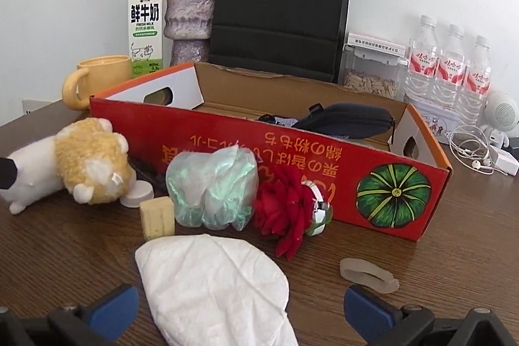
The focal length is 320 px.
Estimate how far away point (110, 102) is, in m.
0.27
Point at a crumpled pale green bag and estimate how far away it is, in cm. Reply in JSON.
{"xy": [214, 190], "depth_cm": 19.9}
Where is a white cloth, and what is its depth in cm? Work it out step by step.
Pixel: (220, 301)
Opposite edges: (151, 315), (289, 292)
Apparent size = sqrt((289 - 151)^2 + (315 - 292)^2) = 140 px
Physical size: about 7.7 cm
Depth = focal length * physical size / apparent size = 320 * 7.7 / 140 = 17.6 cm
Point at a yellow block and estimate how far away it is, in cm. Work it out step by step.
Pixel: (157, 219)
Opposite edges: (140, 220), (173, 215)
Apparent size = sqrt((173 - 140)^2 + (220 - 215)^2) = 33 px
Physical size: about 2.3 cm
Depth = focal length * physical size / apparent size = 320 * 2.3 / 33 = 22.3 cm
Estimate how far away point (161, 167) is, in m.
0.29
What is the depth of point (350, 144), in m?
0.22
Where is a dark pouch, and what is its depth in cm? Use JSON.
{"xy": [345, 119], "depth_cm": 26.6}
